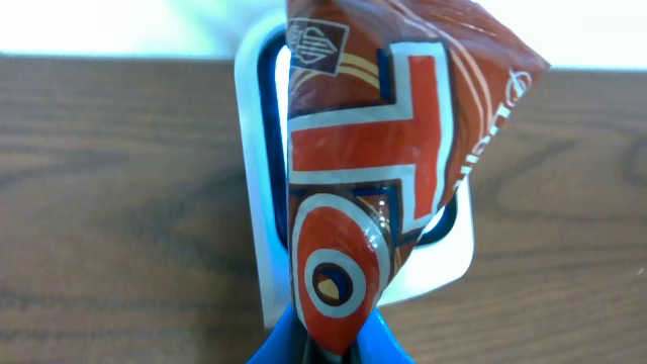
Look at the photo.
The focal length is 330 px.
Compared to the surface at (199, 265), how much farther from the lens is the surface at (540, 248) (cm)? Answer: 4.7
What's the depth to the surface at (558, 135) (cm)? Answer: 24.9
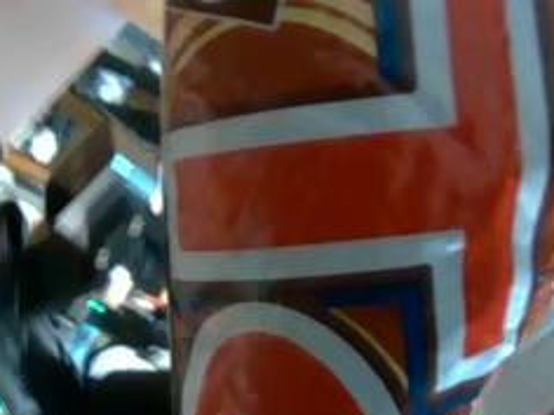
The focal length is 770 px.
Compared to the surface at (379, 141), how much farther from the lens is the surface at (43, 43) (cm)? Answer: 50.8
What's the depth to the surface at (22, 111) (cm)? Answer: 62.2
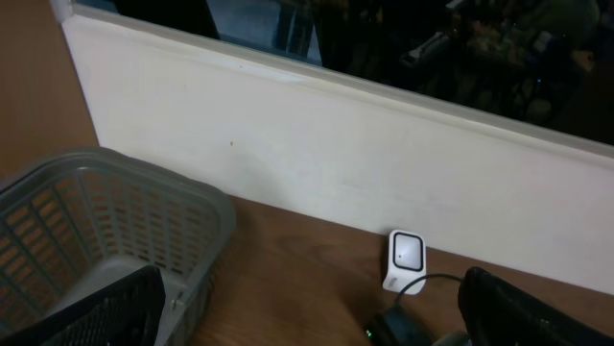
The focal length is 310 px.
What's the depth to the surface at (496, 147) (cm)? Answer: 61.5
